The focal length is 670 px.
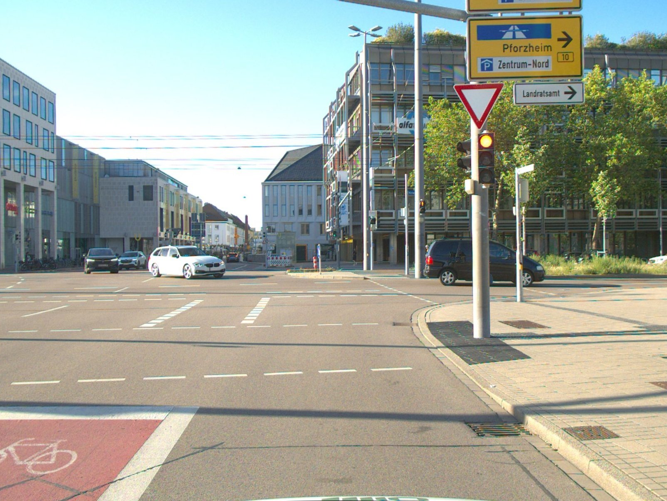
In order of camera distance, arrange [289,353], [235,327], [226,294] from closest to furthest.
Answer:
[289,353] → [235,327] → [226,294]

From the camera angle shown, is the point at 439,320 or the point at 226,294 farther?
the point at 226,294

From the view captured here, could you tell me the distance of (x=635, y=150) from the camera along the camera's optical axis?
5435 centimetres

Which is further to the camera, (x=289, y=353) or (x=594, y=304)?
(x=594, y=304)

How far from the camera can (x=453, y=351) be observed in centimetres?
989

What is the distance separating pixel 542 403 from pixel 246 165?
3167 centimetres

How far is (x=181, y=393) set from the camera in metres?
7.17

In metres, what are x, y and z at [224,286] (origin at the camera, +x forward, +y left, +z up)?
(25.18, 4.05, -1.29)

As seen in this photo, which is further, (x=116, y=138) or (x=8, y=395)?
(x=116, y=138)

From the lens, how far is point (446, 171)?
5868cm

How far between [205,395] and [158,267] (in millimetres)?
26121

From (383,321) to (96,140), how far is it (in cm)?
2408

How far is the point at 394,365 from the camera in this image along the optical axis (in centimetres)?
888

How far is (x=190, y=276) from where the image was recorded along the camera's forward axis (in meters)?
30.6

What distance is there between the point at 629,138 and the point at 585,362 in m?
54.1

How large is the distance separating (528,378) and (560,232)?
208ft

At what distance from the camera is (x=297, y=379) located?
7836mm

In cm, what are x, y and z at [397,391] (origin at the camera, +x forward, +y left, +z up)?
(726, -69, -144)

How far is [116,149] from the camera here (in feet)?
118

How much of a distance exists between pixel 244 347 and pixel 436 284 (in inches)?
630

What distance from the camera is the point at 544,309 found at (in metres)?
15.7

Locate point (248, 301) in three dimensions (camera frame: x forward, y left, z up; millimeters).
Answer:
(18978, 2400, -1365)

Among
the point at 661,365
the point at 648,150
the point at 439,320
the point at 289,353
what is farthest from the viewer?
the point at 648,150
